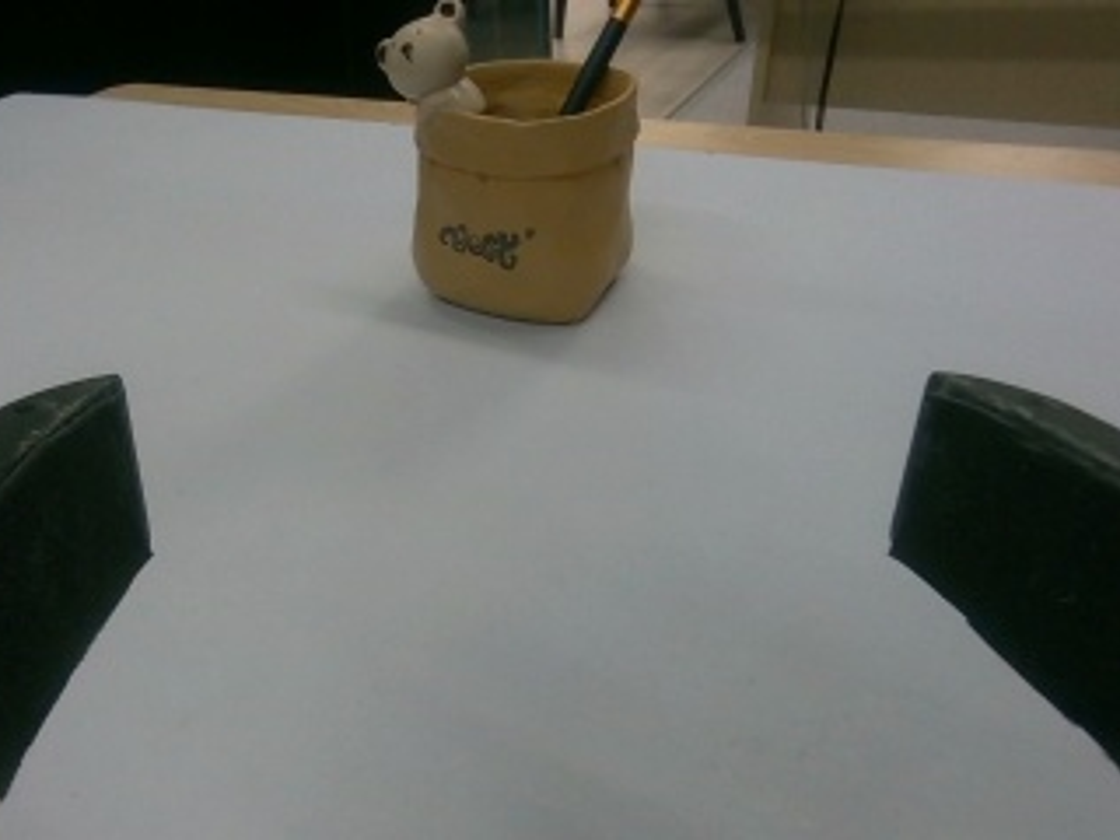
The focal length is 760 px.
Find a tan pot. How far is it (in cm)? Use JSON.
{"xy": [526, 190], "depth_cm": 25.2}
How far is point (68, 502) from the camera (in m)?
0.075
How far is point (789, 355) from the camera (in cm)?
25.2
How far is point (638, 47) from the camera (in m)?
3.038
